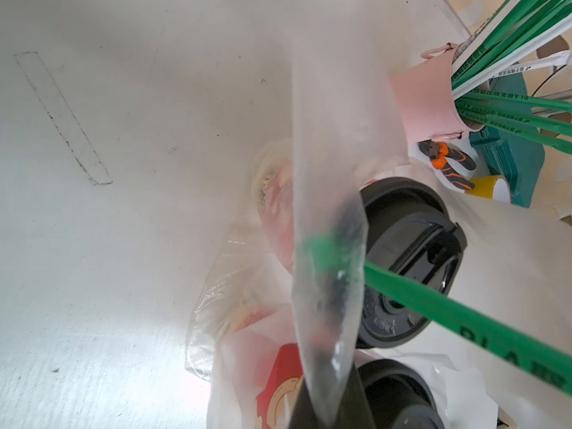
3D distance between the point at x=202, y=108 and the point at x=180, y=184 = 7 cm
the point at x=187, y=261 depth from viewpoint = 26 cm
3D distance between the point at x=54, y=284 and the point at x=187, y=261 = 8 cm
sensor-to-point at x=440, y=161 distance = 43 cm
less depth (the point at x=54, y=284 vs the point at x=202, y=108) = The point at x=54, y=284
depth at the point at x=116, y=385 = 24 cm
line length the point at x=181, y=153 to the point at x=116, y=385 = 17 cm
the point at x=181, y=153 camera depth = 26 cm
